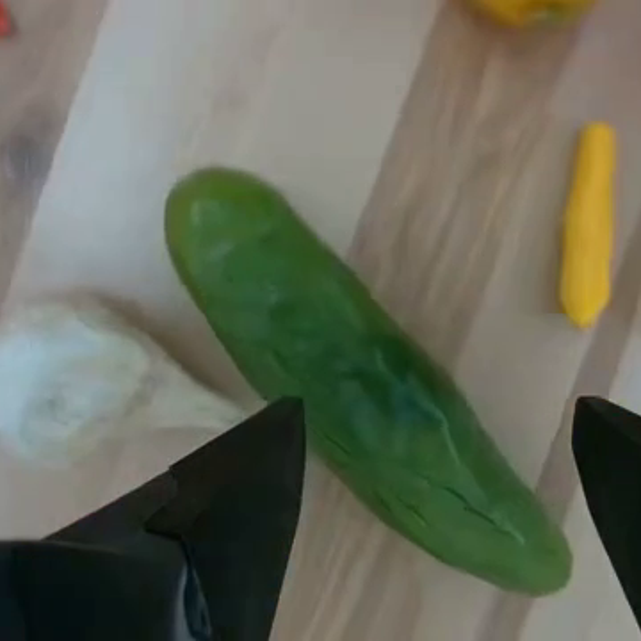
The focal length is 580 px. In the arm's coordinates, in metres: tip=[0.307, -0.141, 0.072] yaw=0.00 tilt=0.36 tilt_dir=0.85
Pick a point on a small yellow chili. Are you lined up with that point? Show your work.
Small yellow chili: at (584, 225)
Going straight down, the gripper lands at: (390, 389)
Offset right in the picture ≈ 0.070 m
Offset up in the picture ≈ 0.045 m
Picture right, in the arm's axes = (cos(yaw), sin(yaw)) = (cos(0.00), sin(0.00)) = (1.000, 0.000)
Picture up, in the arm's axes = (-sin(yaw), cos(yaw)) = (0.000, 1.000)
Move = offset right × picture right + offset up × picture up = 0.070 × (1.000, 0.000) + 0.045 × (0.000, 1.000) = (0.070, 0.045) m
Goal = tip + move = (0.307, -0.141) + (0.070, 0.045) = (0.377, -0.096) m
Length of the move = √(0.070² + 0.045²) = 0.083 m
Lined up (within 0.02 m)? 0.083 ≥ 0.02, so no
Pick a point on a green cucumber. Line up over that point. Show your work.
Green cucumber: at (353, 385)
Going straight down, the gripper lands at: (390, 389)
Offset right in the picture ≈ -0.009 m
Offset up in the picture ≈ 0.001 m
Picture right, in the arm's axes = (cos(yaw), sin(yaw)) = (cos(0.00), sin(0.00)) = (1.000, 0.000)
Picture up, in the arm's axes = (-sin(yaw), cos(yaw)) = (0.000, 1.000)
Move = offset right × picture right + offset up × picture up = -0.009 × (1.000, 0.000) + 0.001 × (0.000, 1.000) = (-0.009, 0.001) m
Goal = tip + move = (0.307, -0.141) + (-0.009, 0.001) = (0.298, -0.140) m
Length of the move = √((-0.009)² + 0.001²) = 0.009 m
Already lined up (within 0.02 m)? 0.009 < 0.02, so yes
